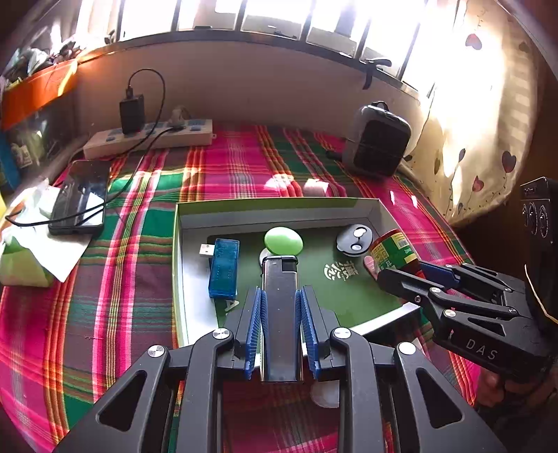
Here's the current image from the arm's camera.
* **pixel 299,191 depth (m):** 0.290
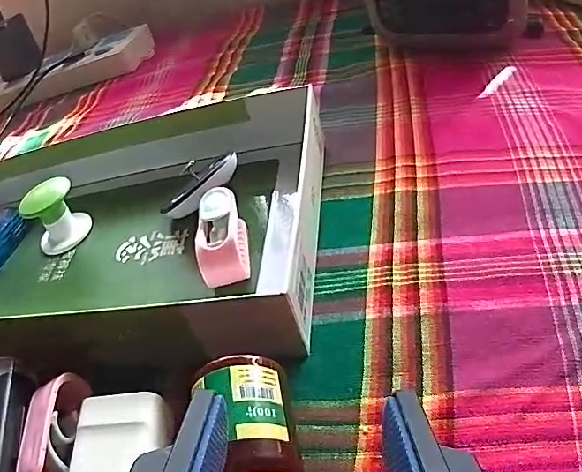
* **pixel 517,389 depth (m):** 0.163
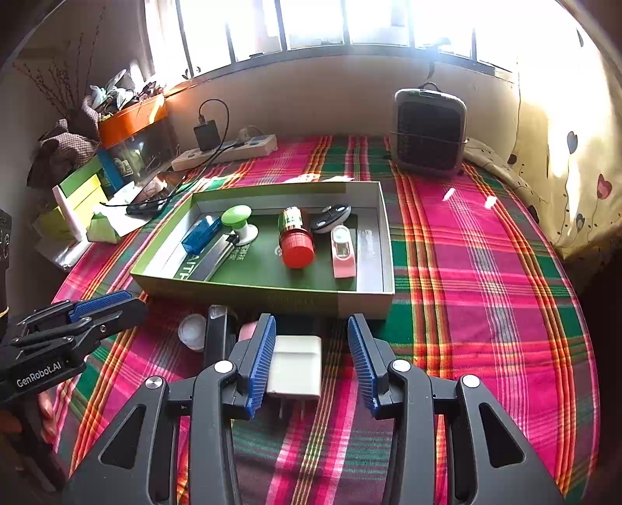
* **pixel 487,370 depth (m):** 0.126
